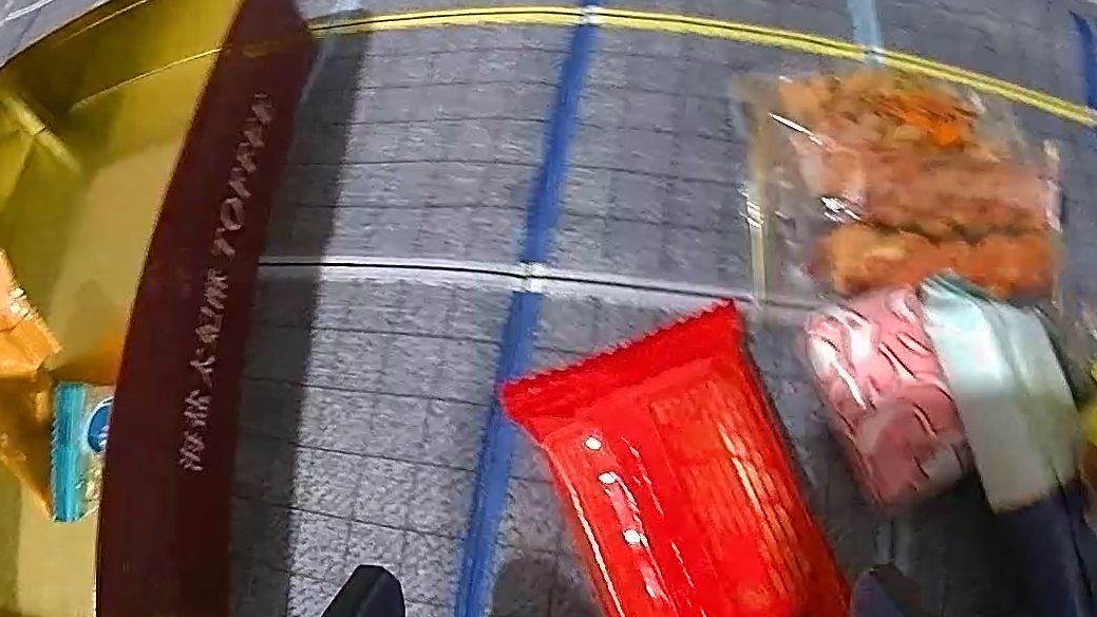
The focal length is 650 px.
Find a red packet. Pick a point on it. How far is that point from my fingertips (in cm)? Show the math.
Where the fingertips would meet: at (628, 566), depth ≈ 13.1 cm
Red packet: at (697, 558), depth ≈ 14.2 cm
Forward = object depth - fingertip depth = 14.2 - 13.1 = 1.1 cm
Right of the fingertips ≈ 1.5 cm
Down from the fingertips ≈ 0.1 cm
Total distance = √(forward² + right² + down²) = √(1.1² + 1.5² + 0.1²) = 1.9 cm
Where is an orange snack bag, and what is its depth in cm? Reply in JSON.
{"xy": [908, 188], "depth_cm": 15.3}
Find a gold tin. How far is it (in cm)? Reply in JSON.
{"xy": [180, 336], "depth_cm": 13.7}
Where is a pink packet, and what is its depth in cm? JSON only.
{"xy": [887, 399], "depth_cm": 14.1}
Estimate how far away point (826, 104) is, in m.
0.173
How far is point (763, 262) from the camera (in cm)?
17.4
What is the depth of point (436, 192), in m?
0.184
